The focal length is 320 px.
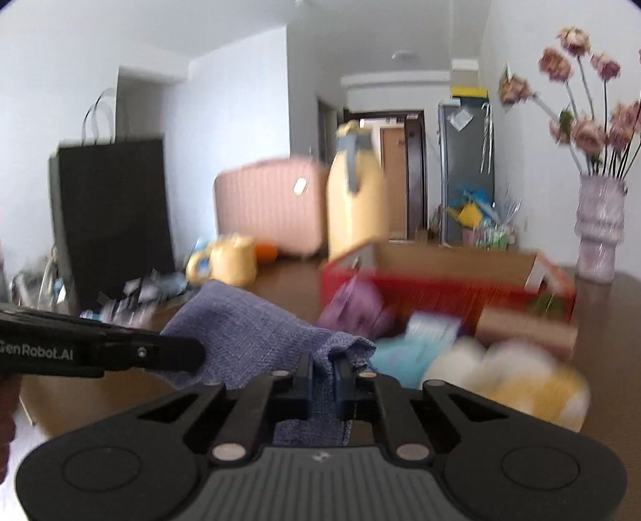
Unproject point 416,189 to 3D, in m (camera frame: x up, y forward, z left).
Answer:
(1.129, 4.655, -1.492)

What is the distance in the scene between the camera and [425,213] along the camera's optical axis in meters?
4.661

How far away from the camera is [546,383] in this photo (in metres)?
0.157

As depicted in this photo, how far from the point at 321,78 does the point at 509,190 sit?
2713 mm

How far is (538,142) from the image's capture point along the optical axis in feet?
4.605

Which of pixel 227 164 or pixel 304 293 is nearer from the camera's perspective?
pixel 304 293

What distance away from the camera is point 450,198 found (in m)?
2.978

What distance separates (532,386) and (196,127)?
381.6 centimetres

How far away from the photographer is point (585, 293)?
448 mm

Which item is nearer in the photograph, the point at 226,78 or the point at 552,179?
the point at 552,179

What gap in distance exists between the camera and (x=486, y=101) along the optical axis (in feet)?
8.603

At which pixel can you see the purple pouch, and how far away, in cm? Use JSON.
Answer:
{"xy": [246, 324], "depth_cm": 17.2}

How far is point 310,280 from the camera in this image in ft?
1.992

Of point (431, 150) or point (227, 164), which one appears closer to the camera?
point (227, 164)

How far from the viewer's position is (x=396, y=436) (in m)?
0.063

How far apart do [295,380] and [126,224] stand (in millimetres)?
595

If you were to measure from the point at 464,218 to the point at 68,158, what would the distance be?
9.384 ft

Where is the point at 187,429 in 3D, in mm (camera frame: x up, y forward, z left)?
(-40, 63, 32)
